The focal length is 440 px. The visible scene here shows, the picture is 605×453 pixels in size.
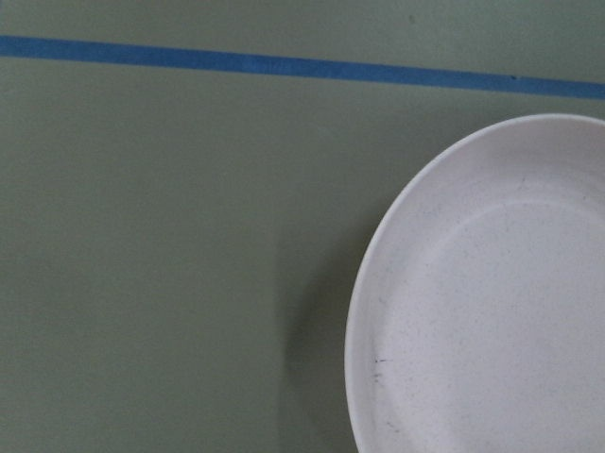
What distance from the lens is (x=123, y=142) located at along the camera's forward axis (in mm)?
198

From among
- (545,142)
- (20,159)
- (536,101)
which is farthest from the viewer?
(536,101)

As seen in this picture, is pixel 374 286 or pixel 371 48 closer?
pixel 374 286

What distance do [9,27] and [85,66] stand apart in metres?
0.036

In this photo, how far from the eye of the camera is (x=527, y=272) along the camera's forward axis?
8.57 inches

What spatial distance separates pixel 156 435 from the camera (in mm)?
191

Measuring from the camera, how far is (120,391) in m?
0.190

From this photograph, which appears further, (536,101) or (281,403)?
(536,101)

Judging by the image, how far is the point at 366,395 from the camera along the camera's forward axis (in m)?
0.188

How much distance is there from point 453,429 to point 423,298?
0.062m

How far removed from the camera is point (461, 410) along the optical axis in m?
0.204

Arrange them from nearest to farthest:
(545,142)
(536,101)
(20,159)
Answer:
(20,159), (545,142), (536,101)

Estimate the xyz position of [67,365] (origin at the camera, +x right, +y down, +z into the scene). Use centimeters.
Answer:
(-10.0, 5.8, 18.7)

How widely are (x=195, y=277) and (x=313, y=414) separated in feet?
0.274

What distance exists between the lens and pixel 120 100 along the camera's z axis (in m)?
0.200

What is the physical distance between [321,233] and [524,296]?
104mm

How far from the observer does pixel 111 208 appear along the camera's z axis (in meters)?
0.195

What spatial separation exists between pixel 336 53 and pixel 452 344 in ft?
0.503

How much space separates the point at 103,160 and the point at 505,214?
192 millimetres

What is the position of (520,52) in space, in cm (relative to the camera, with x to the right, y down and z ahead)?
(11.9, -9.7, 24.1)

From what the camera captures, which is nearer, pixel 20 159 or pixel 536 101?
pixel 20 159

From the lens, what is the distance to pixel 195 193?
202mm

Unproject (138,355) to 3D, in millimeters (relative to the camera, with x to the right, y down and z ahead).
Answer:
(-72, 55, 192)
